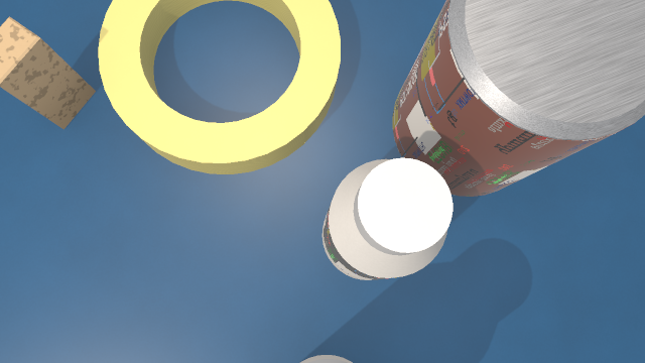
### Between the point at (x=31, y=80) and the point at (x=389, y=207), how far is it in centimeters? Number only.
16.1

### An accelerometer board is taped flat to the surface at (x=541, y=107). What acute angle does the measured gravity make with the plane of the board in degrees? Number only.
90

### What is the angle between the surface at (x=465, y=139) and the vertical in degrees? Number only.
0

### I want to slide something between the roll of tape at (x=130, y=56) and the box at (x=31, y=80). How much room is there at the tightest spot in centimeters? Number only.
1.0

